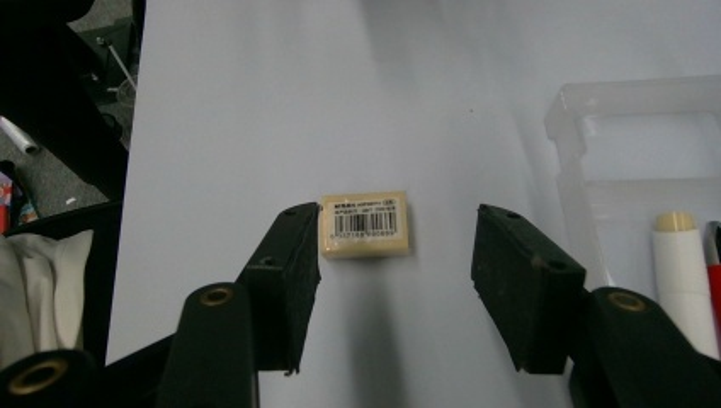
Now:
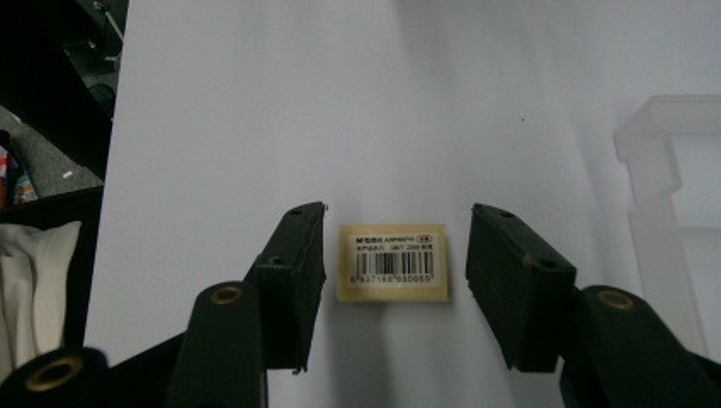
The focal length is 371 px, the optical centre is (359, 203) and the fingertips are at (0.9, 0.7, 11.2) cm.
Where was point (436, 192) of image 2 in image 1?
[401, 170]
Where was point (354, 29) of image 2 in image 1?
[332, 42]
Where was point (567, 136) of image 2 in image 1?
[506, 122]
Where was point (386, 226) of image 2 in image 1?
[359, 194]
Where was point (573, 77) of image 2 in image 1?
[510, 74]
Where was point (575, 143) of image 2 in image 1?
[513, 127]
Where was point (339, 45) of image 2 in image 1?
[319, 55]
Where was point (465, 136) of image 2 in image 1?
[424, 125]
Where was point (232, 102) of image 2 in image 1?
[232, 107]
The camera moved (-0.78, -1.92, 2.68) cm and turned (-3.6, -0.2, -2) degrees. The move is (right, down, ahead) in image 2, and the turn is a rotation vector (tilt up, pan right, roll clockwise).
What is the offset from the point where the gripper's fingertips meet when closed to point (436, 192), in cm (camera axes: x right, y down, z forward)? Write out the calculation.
Match in image 1: (401, 170)
Lens distortion: small
Corrected for the turn = (401, 170) rotated by (3.6, 0.2, 2) degrees = (404, 148)
Parallax in y = 148 - 192 = -44 px
Pixels from centre = 148 - 203 = -55 px
Depth = (focal length · move down - pixels from centre · move ahead) / parallax = (371 · (-1.92) - (-55) · 2.68) / (-44) = (-712.32 - (-147.4)) / (-44) = -564.92 / (-44) = 12.8 cm
Right of the camera = (x - centre x) · depth / focal length = (436 - 359) · 12.8 / 371 = 2.7 cm
Down from the camera = (y - centre y) · depth / focal length = (192 - 203) · 12.8 / 371 = -0.4 cm
From the fingertips = (right, down, depth) - fingertips = (2.7, -0.4, 12.8) - (0.9, 0.7, 11.2) = (1.8, -1.1, 1.6) cm
Between the fingers? no
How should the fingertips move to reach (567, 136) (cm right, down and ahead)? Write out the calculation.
Match in image 1: (506, 122)
Lens distortion: small
Corrected for the turn = (506, 122) rotated by (3.6, 0.2, 2) degrees = (513, 102)
Parallax in x = 513 - 567 = -54 px
Pixels from centre = 513 - 359 = 154 px
Depth = (focal length · move right - pixels from centre · move ahead) / parallax = (371 · (-0.78) - 154 · 2.68) / (-54) = (-289.38 - 412.72) / (-54) = -702.1 / (-54) = 13.0 cm
Right of the camera = (x - centre x) · depth / focal length = (567 - 359) · 13.0 / 371 = 7.3 cm
Down from the camera = (y - centre y) · depth / focal length = (136 - 203) · 13.0 / 371 = -2.3 cm
From the fingertips = (right, down, depth) - fingertips = (7.3, -2.3, 13.0) - (0.9, 0.7, 11.2) = (6.4, -3.0, 1.8) cm
Between the fingers? no
